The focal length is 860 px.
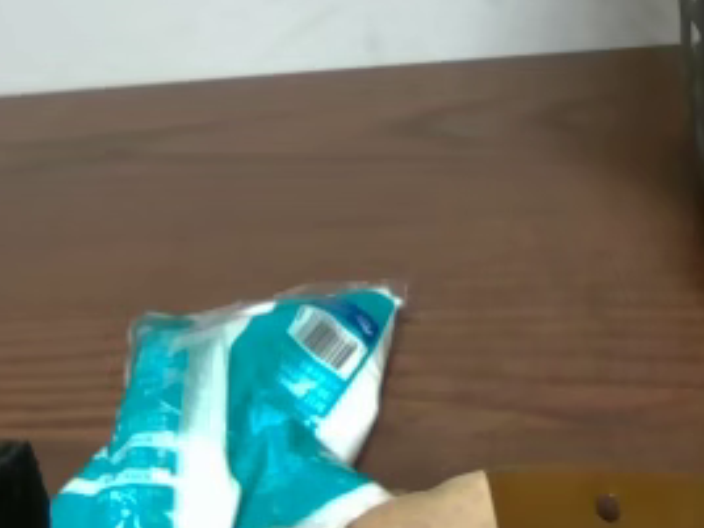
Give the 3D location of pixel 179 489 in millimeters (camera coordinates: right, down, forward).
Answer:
(-51, 67, 269)

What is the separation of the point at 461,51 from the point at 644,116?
6.21 inches

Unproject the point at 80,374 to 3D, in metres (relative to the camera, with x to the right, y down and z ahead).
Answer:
(-0.115, 0.046, 0.385)

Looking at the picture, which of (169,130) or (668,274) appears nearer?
(668,274)

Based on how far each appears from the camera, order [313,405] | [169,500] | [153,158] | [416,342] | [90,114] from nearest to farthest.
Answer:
[169,500], [313,405], [416,342], [153,158], [90,114]

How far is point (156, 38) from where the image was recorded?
2.050 feet

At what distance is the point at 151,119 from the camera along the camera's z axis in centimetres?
59.3

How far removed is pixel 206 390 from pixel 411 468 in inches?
3.07

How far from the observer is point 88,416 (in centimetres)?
36.2

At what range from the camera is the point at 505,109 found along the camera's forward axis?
0.535 meters

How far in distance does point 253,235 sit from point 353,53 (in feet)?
0.714

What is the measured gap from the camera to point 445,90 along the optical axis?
569 mm

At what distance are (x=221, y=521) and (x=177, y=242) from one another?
0.218 meters

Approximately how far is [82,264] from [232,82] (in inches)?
8.79

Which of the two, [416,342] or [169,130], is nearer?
[416,342]

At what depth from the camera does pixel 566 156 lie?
18.82 inches

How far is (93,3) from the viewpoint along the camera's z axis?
0.615 metres

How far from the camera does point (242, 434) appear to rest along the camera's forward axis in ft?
0.958

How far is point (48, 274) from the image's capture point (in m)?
0.453

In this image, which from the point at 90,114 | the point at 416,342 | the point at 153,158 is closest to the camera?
the point at 416,342

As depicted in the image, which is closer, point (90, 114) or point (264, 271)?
point (264, 271)

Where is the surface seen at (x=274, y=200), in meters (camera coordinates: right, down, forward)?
(-0.042, -0.036, 0.481)

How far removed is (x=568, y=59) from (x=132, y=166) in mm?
304
